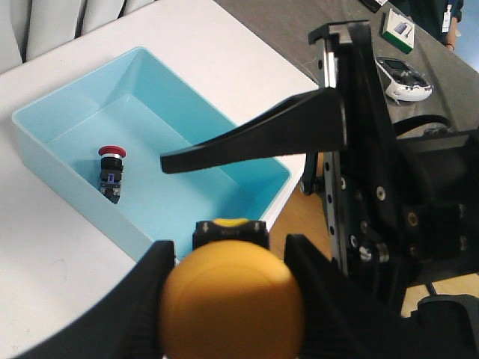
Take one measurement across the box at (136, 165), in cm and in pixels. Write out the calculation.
True size ≈ 24.7 cm
Edges: (90, 220), (198, 94)
Size in the image = sqrt((198 - 90)^2 + (220 - 94)^2) = 166 px
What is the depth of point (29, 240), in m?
0.461
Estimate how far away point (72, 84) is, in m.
0.477
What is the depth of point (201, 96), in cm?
57.7
